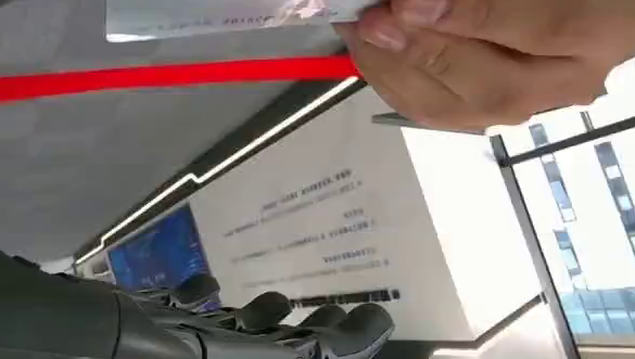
> What's the z-distance of the surface at <570, 159> from the camera?
I'd say 12 ft.
> Estimate the distance between the camera and the surface at <334, 100>.
It's roughly 12 ft from the lens.
> How far off is the surface at <328, 94> from whoever took this picture?
It's about 12 ft away.
> Is the surface at <363, 131> in excess of 5 ft from the lens?
yep
